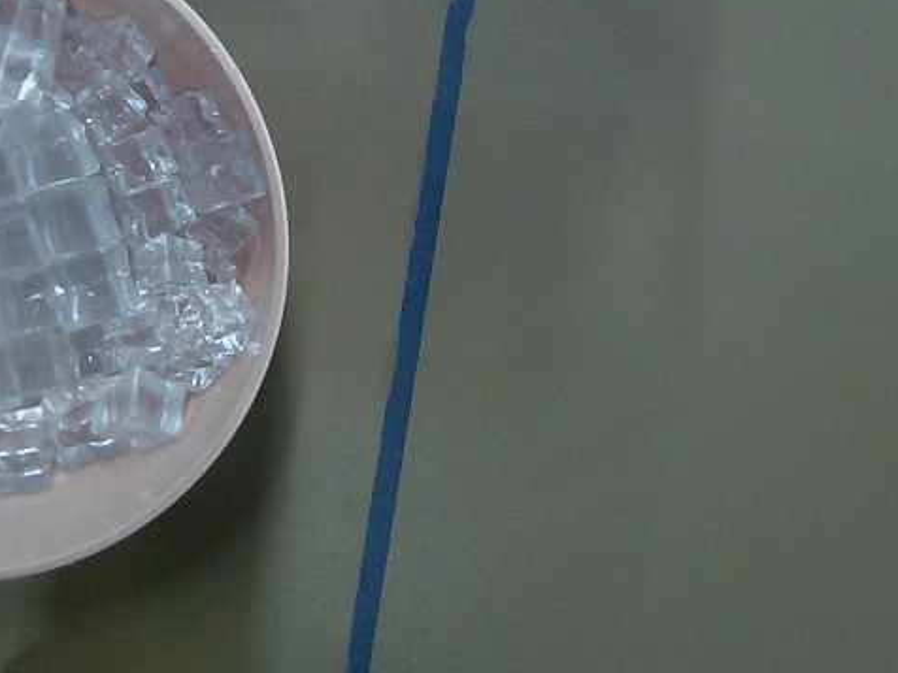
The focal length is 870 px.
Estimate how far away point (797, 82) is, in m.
0.347
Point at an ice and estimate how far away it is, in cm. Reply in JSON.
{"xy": [16, 455], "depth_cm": 30.8}
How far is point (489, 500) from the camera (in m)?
0.355
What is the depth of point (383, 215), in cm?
35.2
